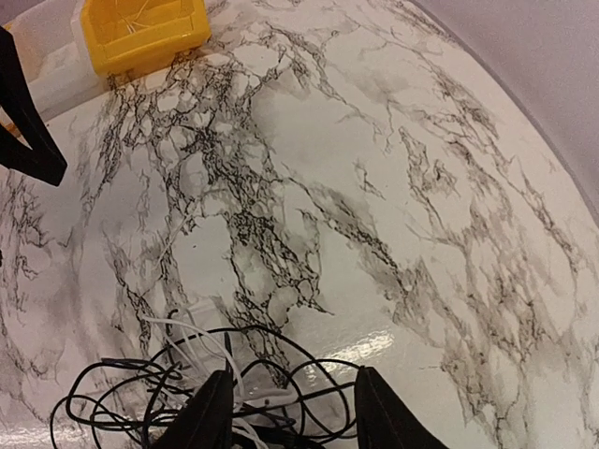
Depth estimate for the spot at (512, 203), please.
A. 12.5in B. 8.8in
B
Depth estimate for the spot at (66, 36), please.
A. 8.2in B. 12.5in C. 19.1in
B
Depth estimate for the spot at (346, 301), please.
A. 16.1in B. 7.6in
B
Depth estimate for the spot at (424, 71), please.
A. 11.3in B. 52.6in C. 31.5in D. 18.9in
A
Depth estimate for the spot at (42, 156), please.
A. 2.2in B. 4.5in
B
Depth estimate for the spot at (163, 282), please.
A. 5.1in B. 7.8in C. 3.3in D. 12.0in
B
